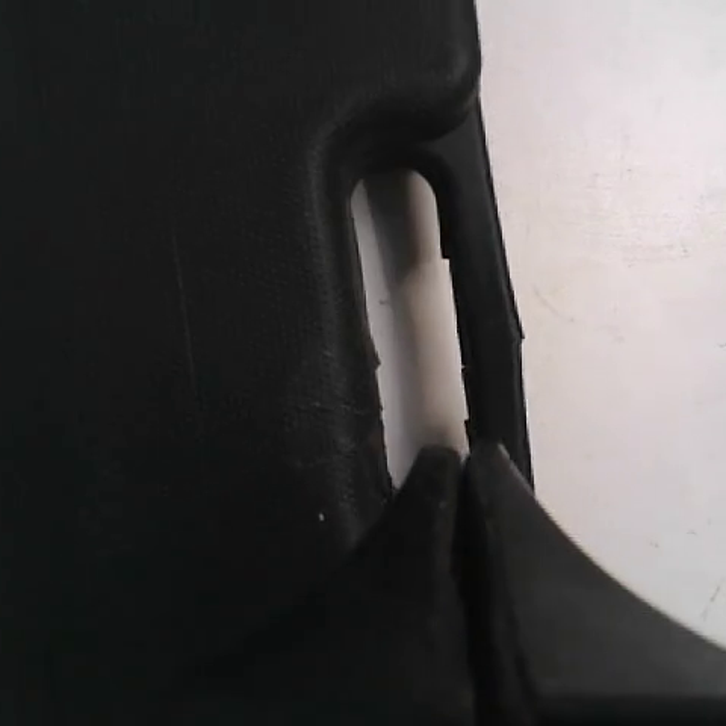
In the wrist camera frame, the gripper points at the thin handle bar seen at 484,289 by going up.
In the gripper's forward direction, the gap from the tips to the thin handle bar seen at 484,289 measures 7 cm.
